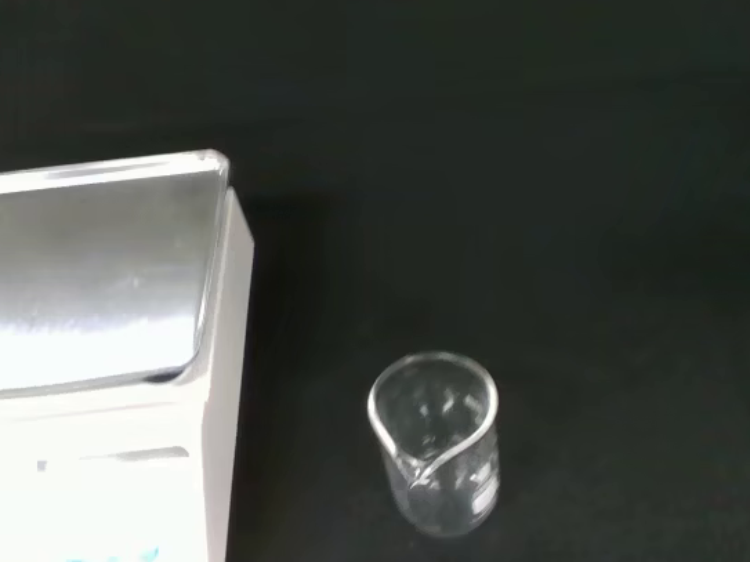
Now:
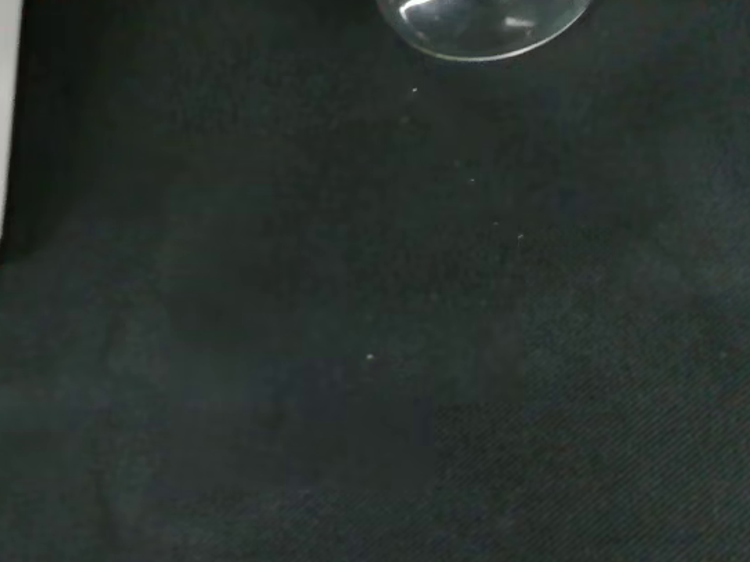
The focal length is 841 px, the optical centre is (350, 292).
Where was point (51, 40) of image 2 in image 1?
[241, 494]
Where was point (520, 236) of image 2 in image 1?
out of view
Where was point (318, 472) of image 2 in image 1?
out of view
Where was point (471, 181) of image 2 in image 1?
out of view
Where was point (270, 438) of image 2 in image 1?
out of view
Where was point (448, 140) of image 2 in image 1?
out of view
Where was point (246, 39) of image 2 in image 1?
[335, 506]
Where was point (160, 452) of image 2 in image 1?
out of view
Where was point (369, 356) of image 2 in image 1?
out of view
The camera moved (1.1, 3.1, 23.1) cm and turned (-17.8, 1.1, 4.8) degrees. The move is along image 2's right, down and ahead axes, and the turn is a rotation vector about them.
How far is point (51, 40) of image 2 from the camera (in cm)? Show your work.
In image 1: (241, 494)
Lens distortion: small
Corrected for the turn = (241, 494) rotated by (17.8, -1.1, -4.8) degrees = (234, 238)
Shift in y = 238 - 40 = 198 px
Pixels from centre = 238 - 292 = -54 px
Depth = (focal length * move down - pixels from centre * move ahead) / shift = (841 * 3.1 - (-54) * 23.1) / 198 = (2607.1 - (-1247.4)) / 198 = 3854.5 / 198 = 19.5 cm
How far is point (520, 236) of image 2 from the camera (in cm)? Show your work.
In image 1: out of view, so can't triangulate
Depth by eye: about 15.9 cm
